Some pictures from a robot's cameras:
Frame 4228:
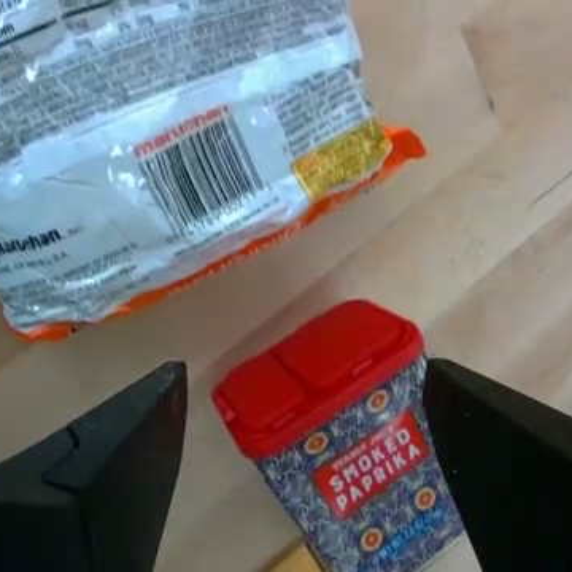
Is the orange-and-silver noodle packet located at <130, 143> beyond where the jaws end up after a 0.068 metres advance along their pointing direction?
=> Nope.
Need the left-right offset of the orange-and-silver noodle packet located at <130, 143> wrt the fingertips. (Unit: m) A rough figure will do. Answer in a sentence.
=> For the fingers to line up with the orange-and-silver noodle packet located at <130, 143>, the hand should shift 0.04 metres to the left.
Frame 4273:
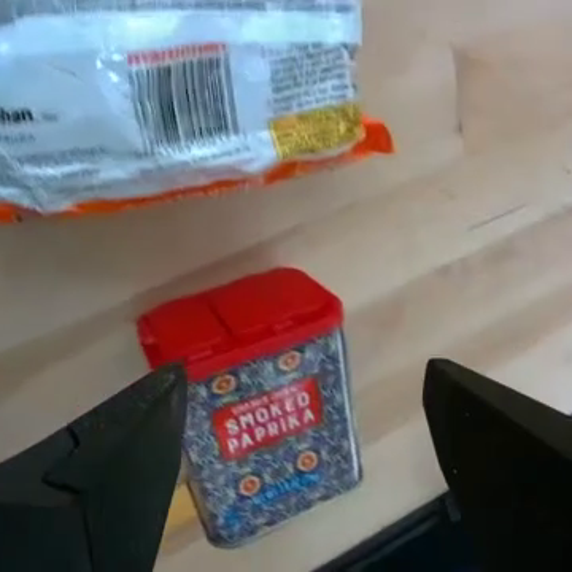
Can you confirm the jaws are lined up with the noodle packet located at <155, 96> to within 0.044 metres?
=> Nope.
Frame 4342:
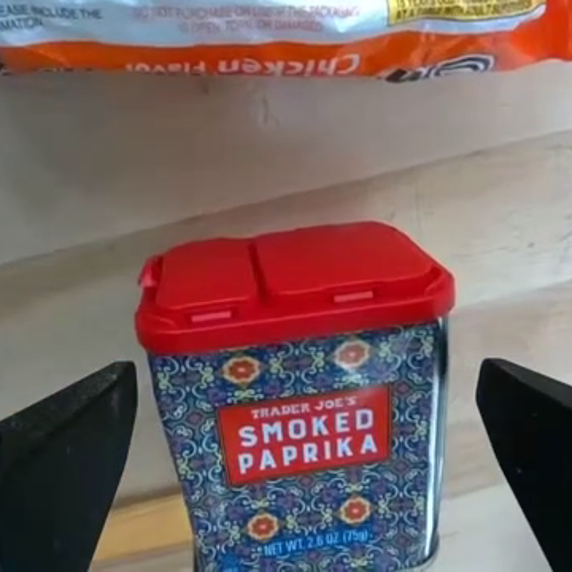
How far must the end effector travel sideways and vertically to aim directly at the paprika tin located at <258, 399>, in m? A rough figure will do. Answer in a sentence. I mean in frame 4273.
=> For the TCP to aim directly at the paprika tin located at <258, 399>, the required in-plane correction is 0.01 metres to the left and 0.04 metres down.
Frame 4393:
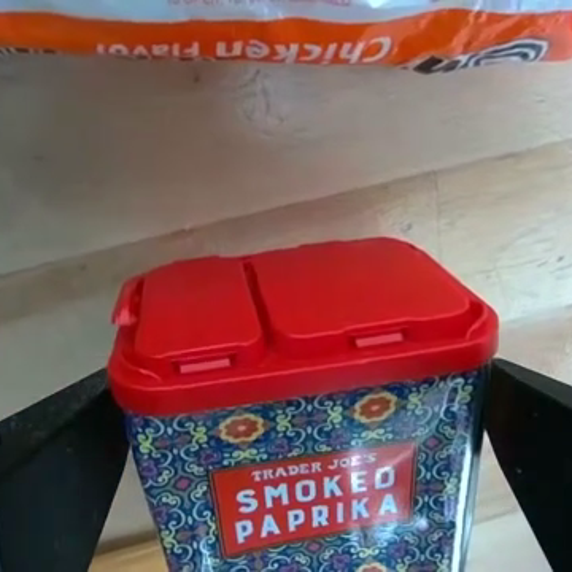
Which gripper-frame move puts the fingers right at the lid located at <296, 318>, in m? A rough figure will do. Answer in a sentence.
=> Reaching the lid located at <296, 318> means the fingers travel 0.00 metres to the left, 0.02 metres up and 0.02 metres back.
